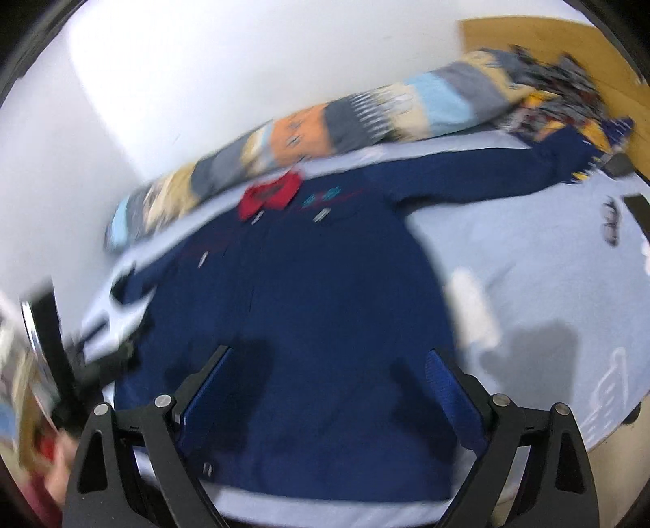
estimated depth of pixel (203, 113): 88.9 centimetres
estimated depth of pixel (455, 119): 48.5 centimetres
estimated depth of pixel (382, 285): 28.1 centimetres
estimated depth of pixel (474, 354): 20.2 centimetres
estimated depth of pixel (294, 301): 31.2 centimetres
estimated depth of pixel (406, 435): 17.5 centimetres
